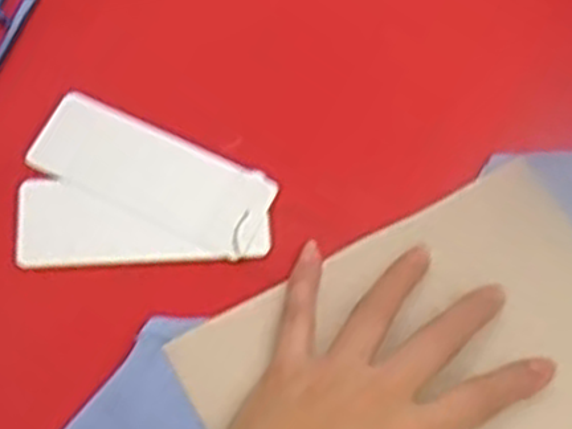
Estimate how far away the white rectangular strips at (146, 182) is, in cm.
47.5
